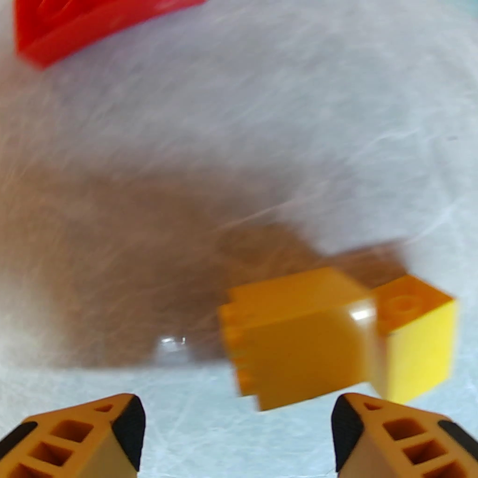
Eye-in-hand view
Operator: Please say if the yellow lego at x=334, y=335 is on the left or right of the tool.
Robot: Right
